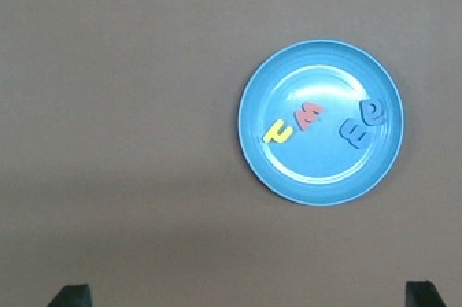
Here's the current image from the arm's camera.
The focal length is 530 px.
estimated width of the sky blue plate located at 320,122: 19.6 centimeters.
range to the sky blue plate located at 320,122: 64.7 centimeters.
